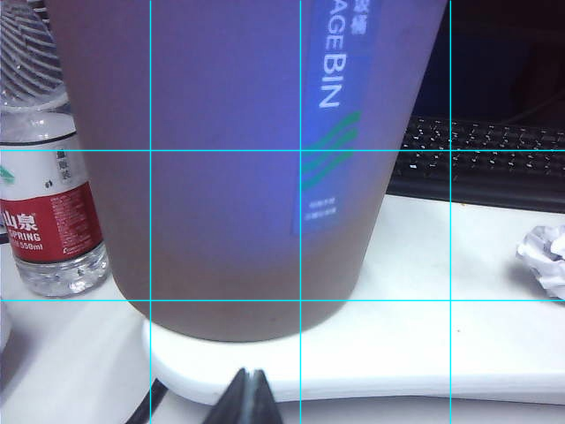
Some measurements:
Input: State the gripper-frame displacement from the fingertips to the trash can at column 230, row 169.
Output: Left: 1.5 centimetres, then up: 1.8 centimetres, then forward: 8.2 centimetres
